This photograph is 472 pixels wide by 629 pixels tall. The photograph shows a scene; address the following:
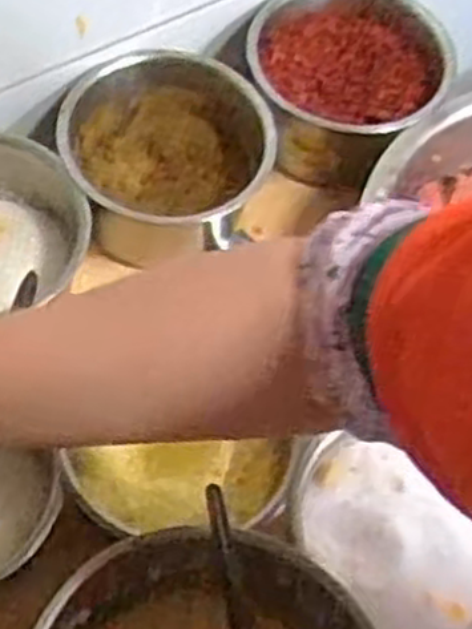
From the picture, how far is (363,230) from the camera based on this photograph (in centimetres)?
42.6

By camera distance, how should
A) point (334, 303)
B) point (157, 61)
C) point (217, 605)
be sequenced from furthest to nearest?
point (157, 61), point (217, 605), point (334, 303)

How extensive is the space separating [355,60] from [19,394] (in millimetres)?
414

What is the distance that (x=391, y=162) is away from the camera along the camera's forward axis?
2.230 ft

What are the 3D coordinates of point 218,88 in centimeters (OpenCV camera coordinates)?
(-1.2, -15.6, 72.5)

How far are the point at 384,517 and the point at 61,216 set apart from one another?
28.5 cm

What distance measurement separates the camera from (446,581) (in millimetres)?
551

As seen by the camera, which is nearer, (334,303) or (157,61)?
(334,303)

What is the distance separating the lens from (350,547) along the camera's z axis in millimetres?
563

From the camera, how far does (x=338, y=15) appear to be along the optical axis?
29.26 inches

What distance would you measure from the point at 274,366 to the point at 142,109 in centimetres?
33.8

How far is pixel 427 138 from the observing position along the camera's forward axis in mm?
693

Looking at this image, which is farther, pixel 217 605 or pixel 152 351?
pixel 217 605

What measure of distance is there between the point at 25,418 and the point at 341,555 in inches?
8.21

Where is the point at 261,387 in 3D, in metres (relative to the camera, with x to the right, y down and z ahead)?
(0.010, 0.030, 0.446)

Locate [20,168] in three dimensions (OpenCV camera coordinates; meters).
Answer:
(-0.137, -0.093, 0.658)

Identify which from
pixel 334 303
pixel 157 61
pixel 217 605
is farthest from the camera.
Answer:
pixel 157 61

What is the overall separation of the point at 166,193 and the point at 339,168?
0.123 m

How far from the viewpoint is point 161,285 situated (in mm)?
436

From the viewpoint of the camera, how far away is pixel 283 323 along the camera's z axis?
434 mm

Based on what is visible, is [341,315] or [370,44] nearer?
[341,315]

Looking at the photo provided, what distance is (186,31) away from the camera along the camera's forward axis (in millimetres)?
700

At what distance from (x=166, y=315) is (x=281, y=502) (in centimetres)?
16.9
